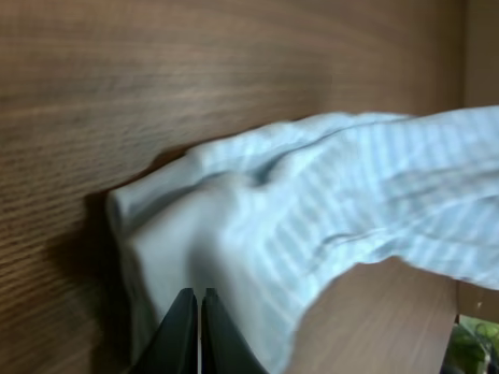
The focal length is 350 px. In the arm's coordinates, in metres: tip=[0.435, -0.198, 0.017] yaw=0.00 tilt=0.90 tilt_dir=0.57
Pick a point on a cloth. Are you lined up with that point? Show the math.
Cloth: pixel (317, 195)
Spot straight below the gripper: (155, 288)
Error right in the picture: about 0.106 m
Error up in the picture: about 0.025 m
Picture right, in the arm's axes = (cos(yaw), sin(yaw)) = (cos(0.00), sin(0.00)) = (1.000, 0.000)
Picture up, in the arm's axes = (-sin(yaw), cos(yaw)) = (0.000, 1.000)
Move = error right * picture right + error up * picture up = 0.106 * (1.000, 0.000) + 0.025 * (0.000, 1.000) = (0.106, 0.025) m
Target = tip + move = (0.435, -0.198) + (0.106, 0.025) = (0.541, -0.173) m
Distance to move = sqrt(0.106^2 + 0.025^2) = 0.109 m
Lined up (within 0.02 m)? 0.109 >= 0.02, so no
